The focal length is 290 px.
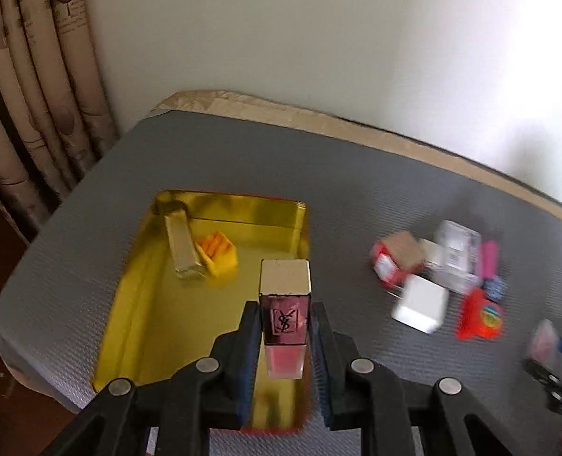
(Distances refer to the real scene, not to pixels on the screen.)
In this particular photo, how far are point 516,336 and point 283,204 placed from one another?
0.39 m

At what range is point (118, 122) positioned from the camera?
68.7 cm

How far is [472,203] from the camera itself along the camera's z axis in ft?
1.49

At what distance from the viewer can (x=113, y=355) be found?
21.4cm

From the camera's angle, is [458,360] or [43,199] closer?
[458,360]

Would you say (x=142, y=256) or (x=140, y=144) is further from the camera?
(x=140, y=144)

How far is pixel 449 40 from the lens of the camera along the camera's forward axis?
1.151ft

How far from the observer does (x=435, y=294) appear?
291mm

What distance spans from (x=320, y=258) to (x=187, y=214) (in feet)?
0.57

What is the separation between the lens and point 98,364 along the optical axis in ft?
0.62

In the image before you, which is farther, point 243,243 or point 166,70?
point 166,70

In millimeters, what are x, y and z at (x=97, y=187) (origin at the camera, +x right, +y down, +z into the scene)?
(-284, -62, 382)

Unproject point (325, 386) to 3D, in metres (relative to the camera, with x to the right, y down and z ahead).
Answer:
(0.013, 0.046, 0.075)

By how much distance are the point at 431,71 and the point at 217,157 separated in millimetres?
408

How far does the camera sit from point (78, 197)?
0.36 meters

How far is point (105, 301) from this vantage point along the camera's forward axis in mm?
281

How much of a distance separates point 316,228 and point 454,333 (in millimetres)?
234
